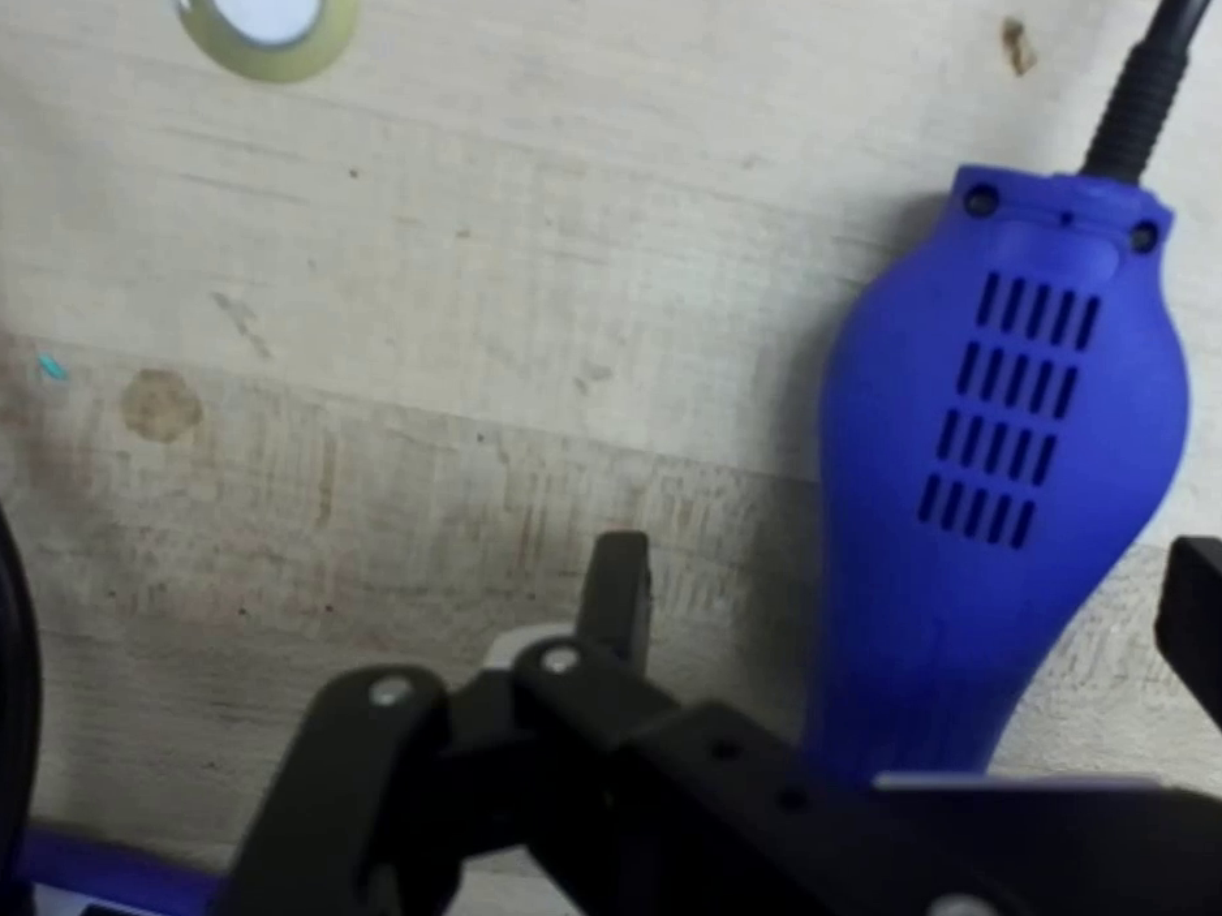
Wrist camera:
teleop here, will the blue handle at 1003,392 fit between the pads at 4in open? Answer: yes
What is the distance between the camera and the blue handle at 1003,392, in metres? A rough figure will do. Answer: Close to 0.14m.
